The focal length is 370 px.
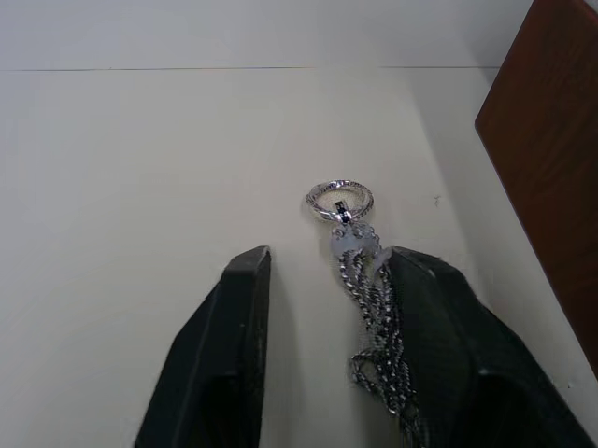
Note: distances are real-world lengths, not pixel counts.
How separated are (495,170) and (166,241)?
0.11m

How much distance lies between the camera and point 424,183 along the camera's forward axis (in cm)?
12.8

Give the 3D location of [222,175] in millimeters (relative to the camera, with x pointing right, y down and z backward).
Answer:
(-27, -17, -129)

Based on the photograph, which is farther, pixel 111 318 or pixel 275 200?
pixel 275 200

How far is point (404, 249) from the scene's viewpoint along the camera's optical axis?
93 millimetres

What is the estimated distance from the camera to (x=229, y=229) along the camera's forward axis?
0.12 meters

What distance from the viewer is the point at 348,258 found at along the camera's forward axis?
9.9cm

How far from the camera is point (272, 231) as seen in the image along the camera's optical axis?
114mm

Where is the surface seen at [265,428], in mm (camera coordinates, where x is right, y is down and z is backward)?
(-8, 46, -82)

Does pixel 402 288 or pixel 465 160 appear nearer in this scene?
pixel 402 288

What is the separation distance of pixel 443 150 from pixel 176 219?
0.10 metres

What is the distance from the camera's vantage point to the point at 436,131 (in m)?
0.14

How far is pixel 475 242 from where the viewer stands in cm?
11.2

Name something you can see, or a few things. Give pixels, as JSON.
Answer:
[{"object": "table", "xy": [140, 186]}]

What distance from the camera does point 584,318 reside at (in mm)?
91

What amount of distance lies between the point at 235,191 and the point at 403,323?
0.227 ft

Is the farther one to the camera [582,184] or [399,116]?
[399,116]
